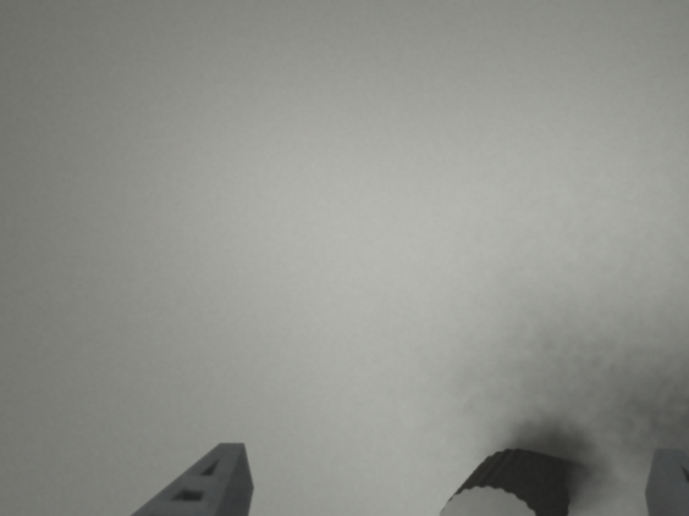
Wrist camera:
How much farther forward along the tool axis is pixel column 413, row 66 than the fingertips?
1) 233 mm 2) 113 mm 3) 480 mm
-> 2
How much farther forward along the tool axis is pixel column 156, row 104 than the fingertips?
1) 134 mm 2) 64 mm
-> 1
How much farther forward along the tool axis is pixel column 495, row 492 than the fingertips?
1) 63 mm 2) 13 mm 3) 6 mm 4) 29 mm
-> 4
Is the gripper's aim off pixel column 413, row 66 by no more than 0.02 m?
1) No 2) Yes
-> 1
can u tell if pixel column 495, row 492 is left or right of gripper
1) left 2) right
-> 2
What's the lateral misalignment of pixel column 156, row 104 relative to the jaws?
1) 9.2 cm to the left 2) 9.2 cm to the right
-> 1
